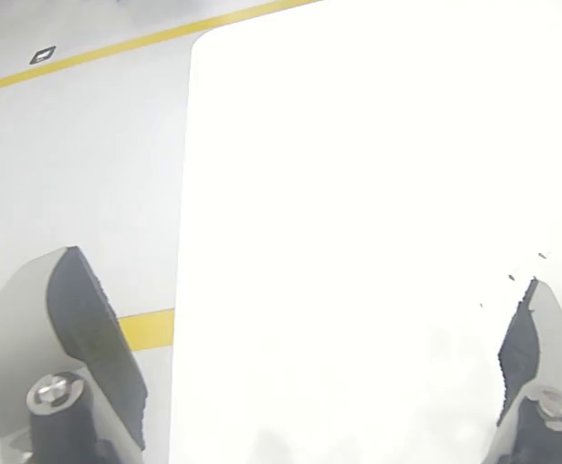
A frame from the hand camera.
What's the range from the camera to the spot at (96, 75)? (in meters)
2.008 meters.
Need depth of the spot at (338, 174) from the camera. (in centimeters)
31.6 centimeters.
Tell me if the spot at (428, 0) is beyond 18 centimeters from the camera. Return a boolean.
True
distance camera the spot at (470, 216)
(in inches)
10.6 inches.
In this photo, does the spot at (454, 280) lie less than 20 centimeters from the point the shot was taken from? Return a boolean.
False
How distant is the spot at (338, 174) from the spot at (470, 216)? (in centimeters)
9.6 centimeters.
